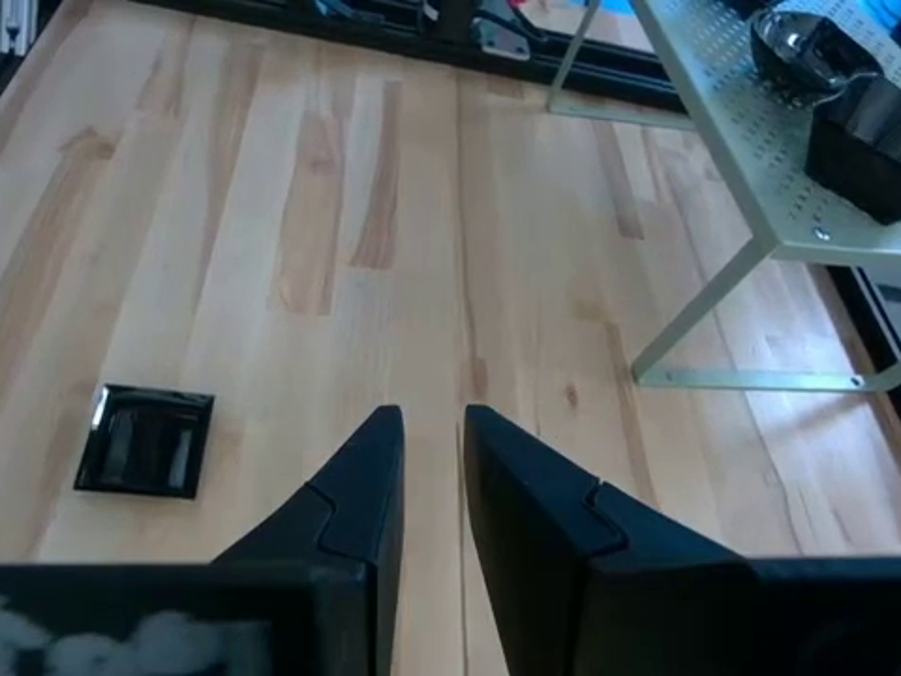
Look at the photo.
Edge to edge, the small square black plate at x=149, y=434 spans 6.1 cm.
The range from the camera to the small square black plate at x=149, y=434 is 33.8 cm.
